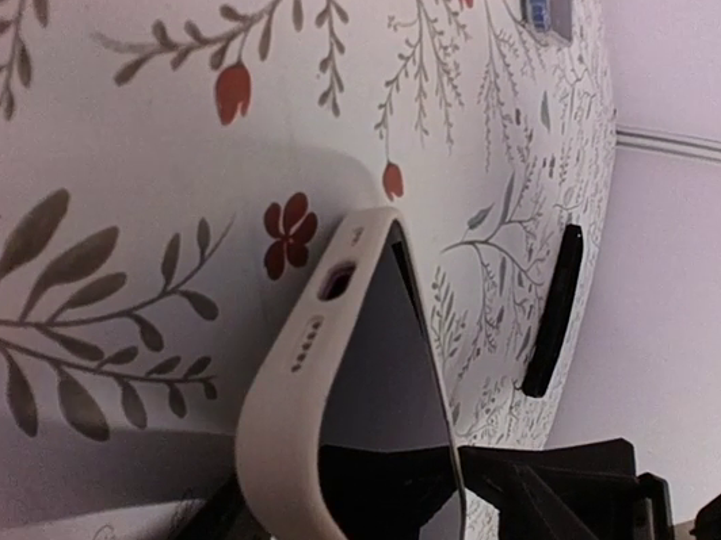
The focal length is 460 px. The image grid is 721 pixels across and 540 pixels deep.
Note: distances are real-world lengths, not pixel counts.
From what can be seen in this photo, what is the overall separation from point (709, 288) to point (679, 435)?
252mm

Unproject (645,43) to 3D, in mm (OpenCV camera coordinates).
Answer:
(350, -279, 447)

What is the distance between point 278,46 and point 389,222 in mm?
41

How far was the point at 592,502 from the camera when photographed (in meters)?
0.168

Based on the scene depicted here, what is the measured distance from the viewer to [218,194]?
7.5 centimetres

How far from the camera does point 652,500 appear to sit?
15.5 centimetres

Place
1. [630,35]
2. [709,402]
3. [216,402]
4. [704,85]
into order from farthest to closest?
[709,402] > [704,85] > [630,35] > [216,402]

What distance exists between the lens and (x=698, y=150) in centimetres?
63.6

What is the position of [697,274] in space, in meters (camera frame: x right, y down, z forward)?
(0.564, 0.011, 0.635)

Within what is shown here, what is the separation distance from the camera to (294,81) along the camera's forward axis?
0.082 metres

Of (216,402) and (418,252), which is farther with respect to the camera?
(418,252)

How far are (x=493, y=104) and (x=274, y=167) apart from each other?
11.9 centimetres

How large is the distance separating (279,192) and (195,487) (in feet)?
0.202

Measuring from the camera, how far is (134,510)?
0.070 m

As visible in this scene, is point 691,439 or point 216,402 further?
point 691,439

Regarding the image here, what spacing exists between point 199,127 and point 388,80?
2.21 inches

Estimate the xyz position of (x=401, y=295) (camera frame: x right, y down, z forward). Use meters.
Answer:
(0.009, 0.006, 0.099)

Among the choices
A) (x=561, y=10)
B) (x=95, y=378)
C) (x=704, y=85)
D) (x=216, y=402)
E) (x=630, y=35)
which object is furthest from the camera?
(x=704, y=85)

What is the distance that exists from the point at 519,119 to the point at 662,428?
2.288ft

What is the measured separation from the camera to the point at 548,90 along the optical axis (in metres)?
0.237

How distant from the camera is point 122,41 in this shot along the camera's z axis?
0.053 metres

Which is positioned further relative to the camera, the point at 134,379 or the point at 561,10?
the point at 561,10

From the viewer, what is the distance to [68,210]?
5.4cm
